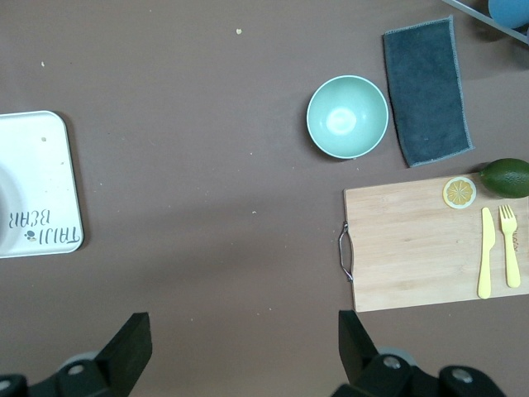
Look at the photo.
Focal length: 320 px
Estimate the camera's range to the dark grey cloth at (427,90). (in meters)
0.56 m

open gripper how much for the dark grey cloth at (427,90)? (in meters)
0.12 m

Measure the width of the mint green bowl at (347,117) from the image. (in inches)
5 in

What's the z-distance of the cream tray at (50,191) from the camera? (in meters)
0.59 m

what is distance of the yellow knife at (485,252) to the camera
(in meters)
0.59 m

